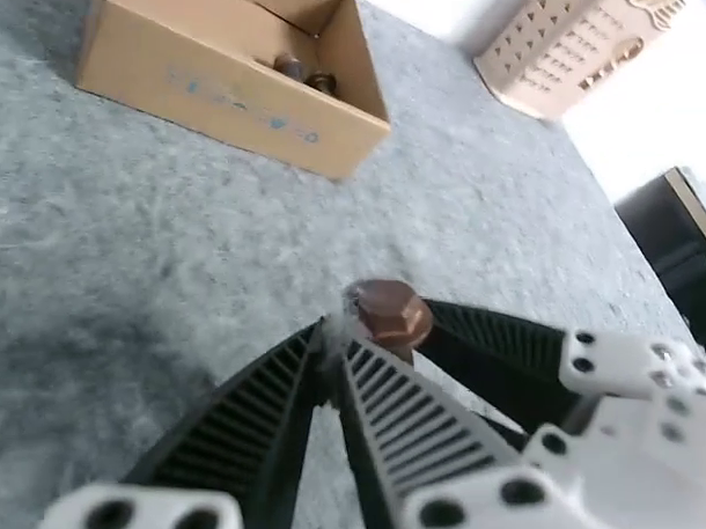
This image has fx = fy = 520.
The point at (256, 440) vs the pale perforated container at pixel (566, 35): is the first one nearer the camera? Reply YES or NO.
YES.

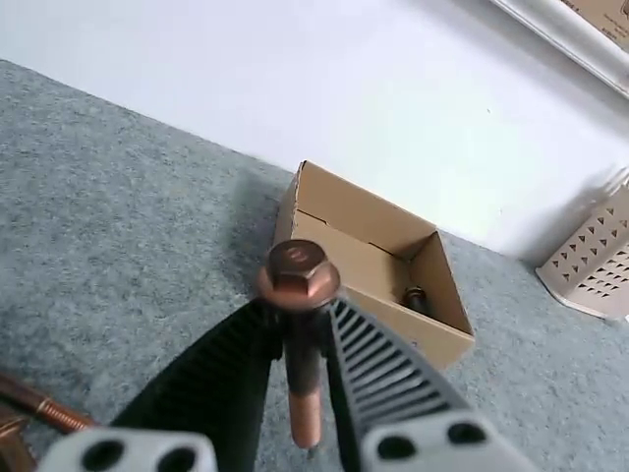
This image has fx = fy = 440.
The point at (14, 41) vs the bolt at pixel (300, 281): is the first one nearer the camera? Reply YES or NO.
NO.

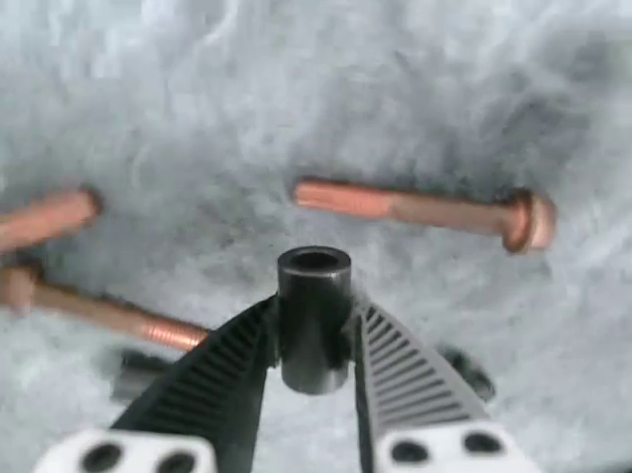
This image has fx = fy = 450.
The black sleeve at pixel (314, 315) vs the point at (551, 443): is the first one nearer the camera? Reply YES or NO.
YES.

